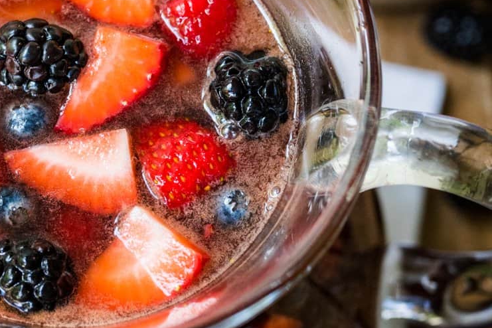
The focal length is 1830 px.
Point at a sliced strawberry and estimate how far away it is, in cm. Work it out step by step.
Location: (82, 170)
Endpoints: (6, 162), (134, 176)
Size in the image = √((134 - 6)² + (176 - 162)²) = 129 px
Real size ≈ 3.0 cm
Distance from the camera = focal length · real size / size in the image = 1830 · 3.0 / 129 = 42.6 cm
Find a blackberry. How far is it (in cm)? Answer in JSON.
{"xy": [37, 56], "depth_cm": 43.8}
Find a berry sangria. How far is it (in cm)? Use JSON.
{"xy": [76, 228], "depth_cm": 42.9}
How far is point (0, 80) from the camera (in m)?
0.444
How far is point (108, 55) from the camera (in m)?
0.444
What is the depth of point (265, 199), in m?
0.431
